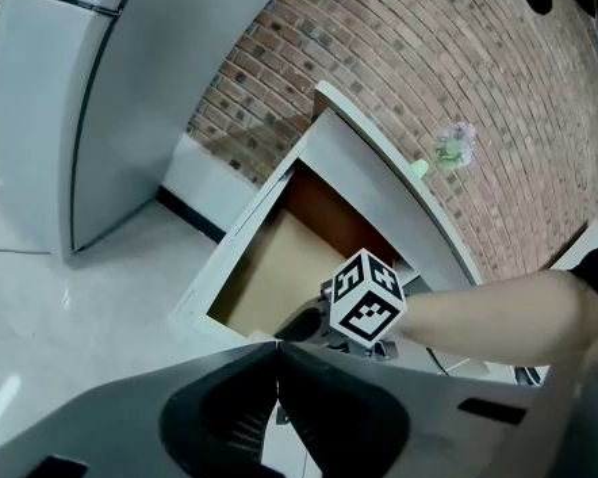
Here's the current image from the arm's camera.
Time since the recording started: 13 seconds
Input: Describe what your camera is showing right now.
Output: A tilted wide-angle view shows an arm and a second gripper topped with a patterned marker reaching toward an open white piece of furniture with a brown interior, with a brick wall behind and dark gripper jaws in the foreground.
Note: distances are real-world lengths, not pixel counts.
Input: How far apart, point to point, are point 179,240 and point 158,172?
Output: Roughly 31.4 cm
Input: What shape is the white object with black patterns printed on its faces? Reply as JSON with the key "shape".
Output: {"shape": "cube"}
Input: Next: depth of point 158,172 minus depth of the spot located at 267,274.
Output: Roughly 37.1 cm
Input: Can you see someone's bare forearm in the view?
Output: Yes, on the right
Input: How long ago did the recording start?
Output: 13 seconds
